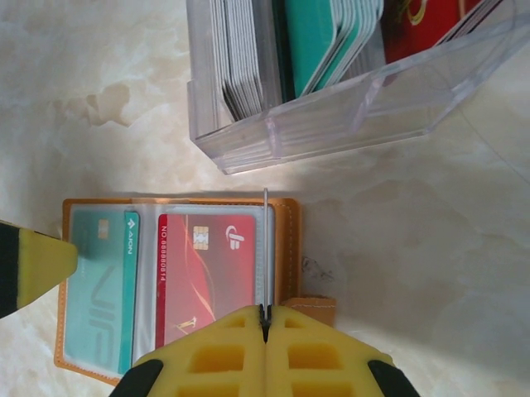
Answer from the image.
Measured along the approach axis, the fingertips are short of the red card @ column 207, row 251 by 57 millimeters.
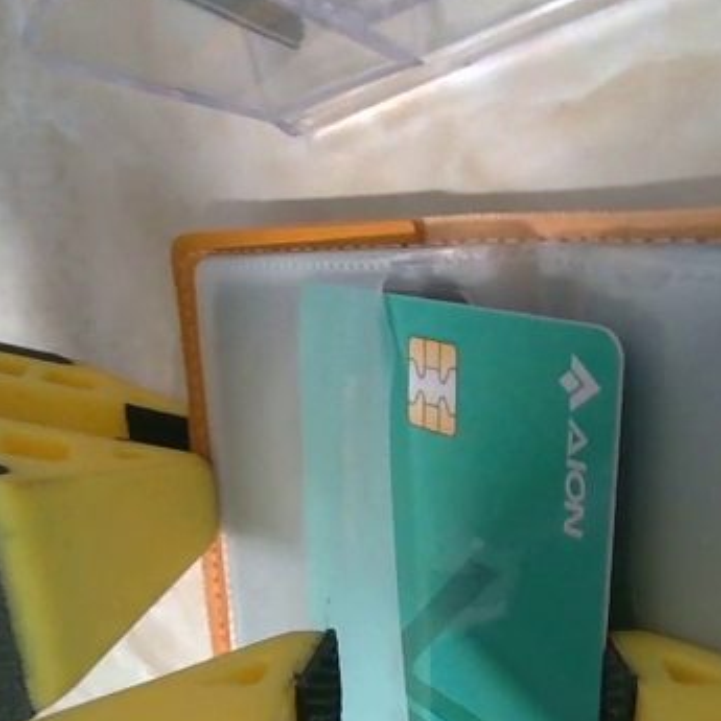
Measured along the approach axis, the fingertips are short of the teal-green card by 13 millimeters.
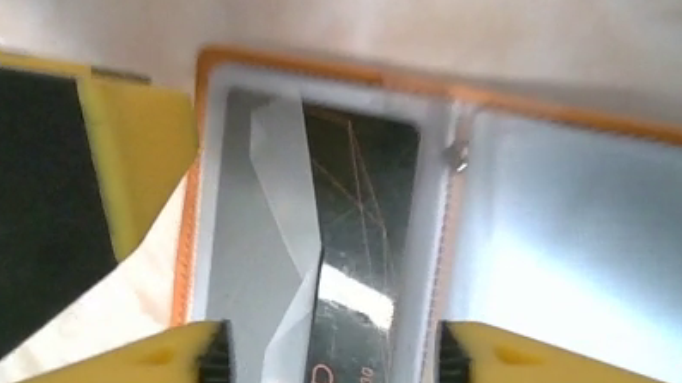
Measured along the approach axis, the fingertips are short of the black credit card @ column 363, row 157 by 63 millimeters.
